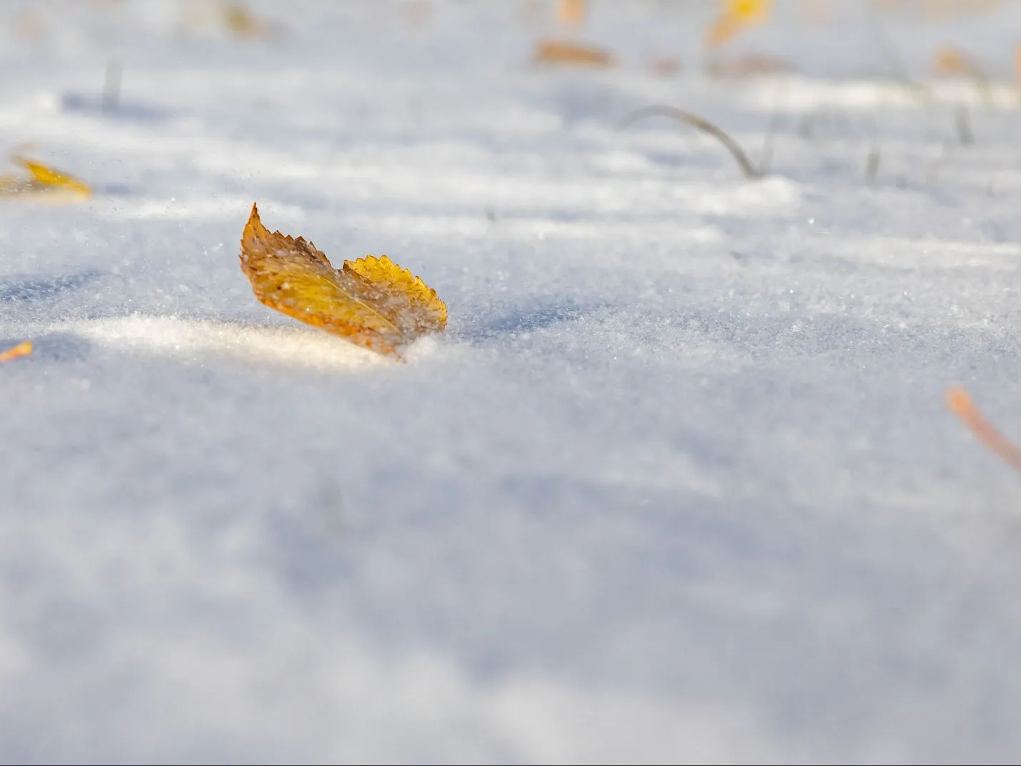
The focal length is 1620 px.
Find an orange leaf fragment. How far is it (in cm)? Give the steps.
Location: (342, 292)
Edges: (240, 253), (443, 329)
Apparent span = √((443 - 240)² + (329 - 253)²) = 217 px
Real span ≈ 4.8 cm
Distance from the camera = focal length × real span / apparent span = 1620 × 4.8 / 217 = 35.8 cm
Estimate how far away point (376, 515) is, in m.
0.293
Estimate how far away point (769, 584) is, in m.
0.277
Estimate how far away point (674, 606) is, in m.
0.273
